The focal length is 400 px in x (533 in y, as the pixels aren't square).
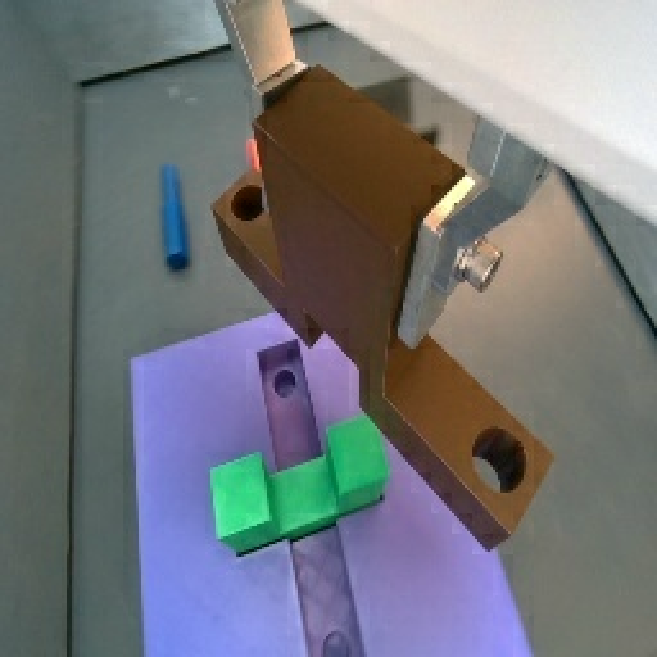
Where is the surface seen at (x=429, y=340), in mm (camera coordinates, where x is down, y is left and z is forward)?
(3, -50, 184)

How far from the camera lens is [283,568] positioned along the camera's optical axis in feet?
0.863

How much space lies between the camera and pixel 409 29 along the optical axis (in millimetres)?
70

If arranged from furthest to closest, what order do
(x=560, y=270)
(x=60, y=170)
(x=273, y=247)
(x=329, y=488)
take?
(x=60, y=170) → (x=560, y=270) → (x=329, y=488) → (x=273, y=247)

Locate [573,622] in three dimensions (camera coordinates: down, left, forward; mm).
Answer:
(162, -187, 295)

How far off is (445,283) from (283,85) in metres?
0.078

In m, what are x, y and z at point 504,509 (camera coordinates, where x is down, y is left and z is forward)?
(0.052, -0.071, 0.154)

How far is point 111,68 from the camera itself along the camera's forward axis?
0.519 metres

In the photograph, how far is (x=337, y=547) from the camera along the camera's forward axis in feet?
0.939

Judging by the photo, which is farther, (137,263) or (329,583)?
(137,263)

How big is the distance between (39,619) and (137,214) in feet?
0.976

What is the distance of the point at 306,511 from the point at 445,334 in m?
0.193

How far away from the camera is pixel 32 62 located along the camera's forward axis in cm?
46.8

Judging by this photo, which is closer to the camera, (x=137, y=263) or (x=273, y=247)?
(x=273, y=247)

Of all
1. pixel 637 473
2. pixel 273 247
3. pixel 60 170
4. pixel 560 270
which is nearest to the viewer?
pixel 273 247

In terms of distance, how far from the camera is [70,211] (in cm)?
43.2

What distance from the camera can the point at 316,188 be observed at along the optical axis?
0.419ft

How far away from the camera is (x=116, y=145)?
481 mm

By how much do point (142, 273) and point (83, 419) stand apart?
0.122 metres

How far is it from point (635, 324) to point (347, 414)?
0.975 ft

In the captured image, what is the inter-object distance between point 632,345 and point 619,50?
0.411 metres

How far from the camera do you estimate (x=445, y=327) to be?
1.261 feet

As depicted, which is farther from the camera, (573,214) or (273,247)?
(573,214)
